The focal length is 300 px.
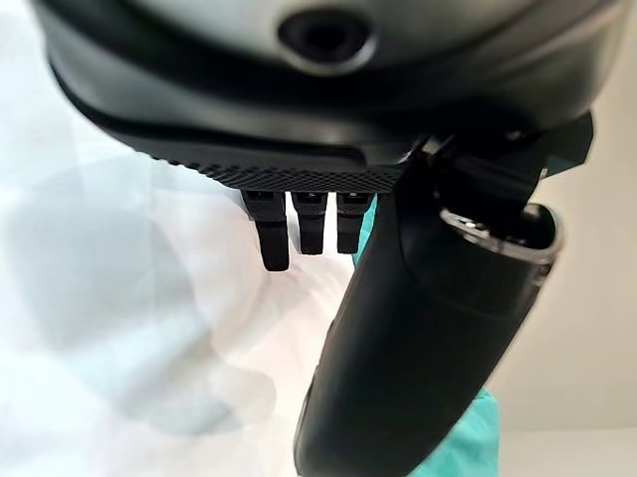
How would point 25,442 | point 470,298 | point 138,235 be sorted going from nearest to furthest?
point 470,298
point 25,442
point 138,235

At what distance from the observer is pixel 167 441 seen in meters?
0.14

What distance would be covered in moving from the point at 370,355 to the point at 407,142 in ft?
0.16

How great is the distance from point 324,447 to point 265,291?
0.12 m

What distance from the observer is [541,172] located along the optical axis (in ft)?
0.21

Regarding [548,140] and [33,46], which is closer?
[548,140]

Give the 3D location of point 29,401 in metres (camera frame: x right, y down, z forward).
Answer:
(-0.123, 0.062, 0.120)

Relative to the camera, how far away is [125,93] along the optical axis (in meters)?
0.05

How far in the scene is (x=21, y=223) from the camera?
0.14 m

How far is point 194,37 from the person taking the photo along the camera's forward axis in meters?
0.04

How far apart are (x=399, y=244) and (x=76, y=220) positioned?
0.17 m

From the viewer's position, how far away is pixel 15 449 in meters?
0.11

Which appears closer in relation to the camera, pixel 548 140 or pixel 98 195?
pixel 548 140

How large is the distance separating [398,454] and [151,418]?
12.1 centimetres

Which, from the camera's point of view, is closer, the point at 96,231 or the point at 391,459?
the point at 391,459

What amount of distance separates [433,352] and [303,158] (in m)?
0.05

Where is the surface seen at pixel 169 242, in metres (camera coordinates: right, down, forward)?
(-0.088, -0.004, 0.163)

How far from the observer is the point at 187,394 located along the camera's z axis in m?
0.15

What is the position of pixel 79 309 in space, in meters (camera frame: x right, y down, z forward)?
(-0.117, 0.028, 0.139)

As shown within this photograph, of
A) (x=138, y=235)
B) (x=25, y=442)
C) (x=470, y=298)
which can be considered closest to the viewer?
(x=470, y=298)

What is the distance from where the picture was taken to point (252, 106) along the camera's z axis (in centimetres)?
5.3

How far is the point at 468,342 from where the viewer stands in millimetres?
64

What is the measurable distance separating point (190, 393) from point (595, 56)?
0.614ft
